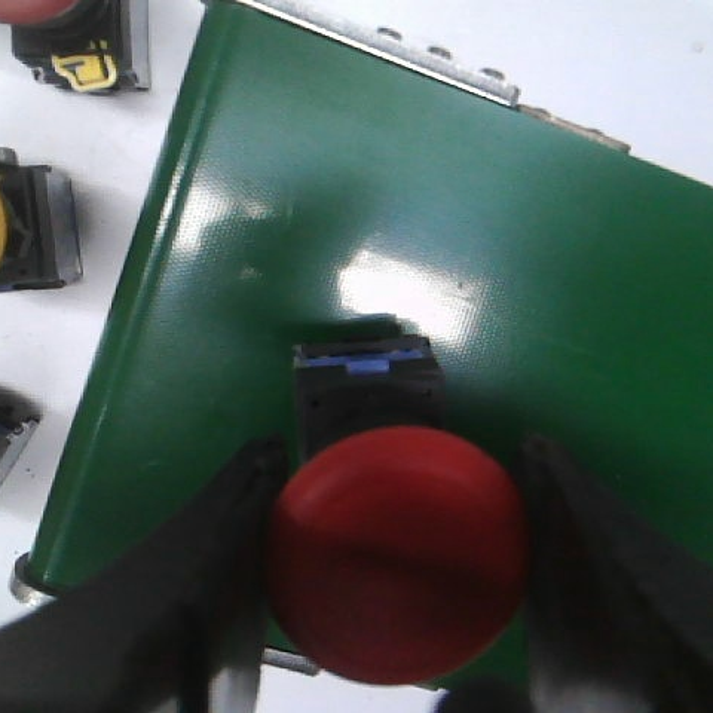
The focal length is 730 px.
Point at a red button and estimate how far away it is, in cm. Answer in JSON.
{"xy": [400, 556], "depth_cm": 10.3}
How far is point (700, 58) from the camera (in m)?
0.263
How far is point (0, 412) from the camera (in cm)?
23.3
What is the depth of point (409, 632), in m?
0.104
